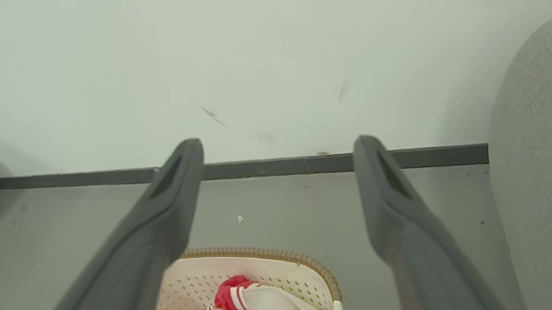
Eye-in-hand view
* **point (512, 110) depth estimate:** 0.378 m.
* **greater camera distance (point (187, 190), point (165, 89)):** Point (165, 89).
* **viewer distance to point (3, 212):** 0.972 m.
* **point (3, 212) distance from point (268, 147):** 0.765 m.
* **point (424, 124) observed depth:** 0.626 m.
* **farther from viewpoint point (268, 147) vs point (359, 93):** Point (268, 147).
